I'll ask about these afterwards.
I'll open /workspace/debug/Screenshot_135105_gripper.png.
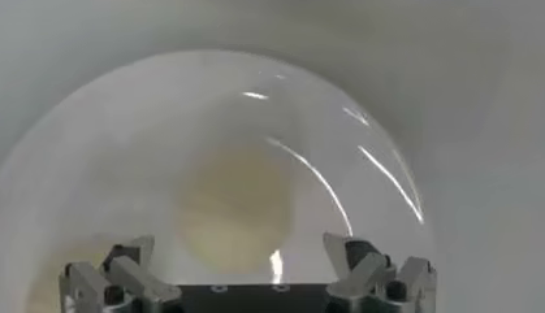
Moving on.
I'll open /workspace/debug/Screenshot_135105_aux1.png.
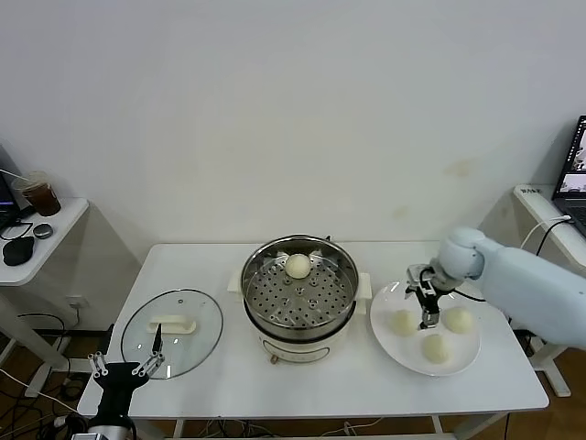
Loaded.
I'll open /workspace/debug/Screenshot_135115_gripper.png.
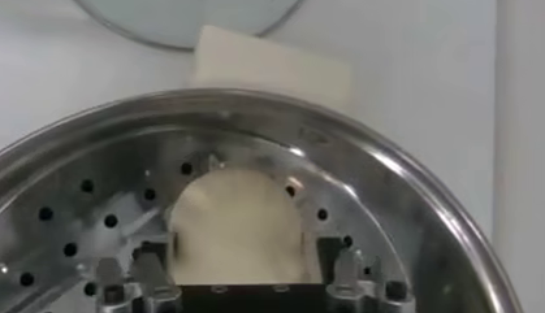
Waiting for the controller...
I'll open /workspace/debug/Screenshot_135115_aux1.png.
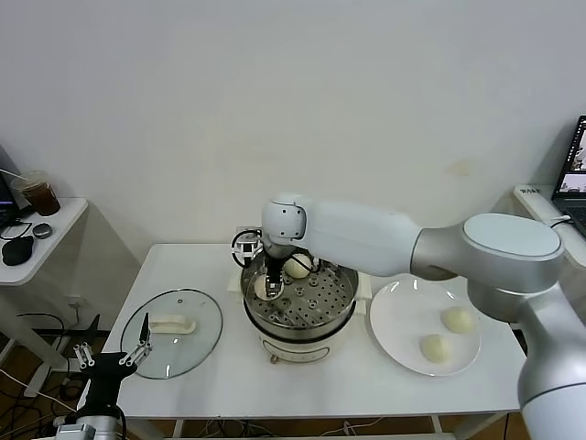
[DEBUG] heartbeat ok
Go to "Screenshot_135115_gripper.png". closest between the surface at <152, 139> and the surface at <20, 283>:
the surface at <20, 283>
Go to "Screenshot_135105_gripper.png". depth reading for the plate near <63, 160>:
0.255 metres
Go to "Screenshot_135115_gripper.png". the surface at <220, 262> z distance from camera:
0.226 metres
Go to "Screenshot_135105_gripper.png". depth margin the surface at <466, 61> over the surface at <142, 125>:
0.073 metres
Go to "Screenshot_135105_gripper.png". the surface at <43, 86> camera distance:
0.263 metres
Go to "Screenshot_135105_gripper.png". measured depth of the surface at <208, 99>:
0.275 metres
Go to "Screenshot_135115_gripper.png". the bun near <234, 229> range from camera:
0.231 metres
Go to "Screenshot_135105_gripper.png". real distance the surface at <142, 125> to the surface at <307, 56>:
0.126 metres
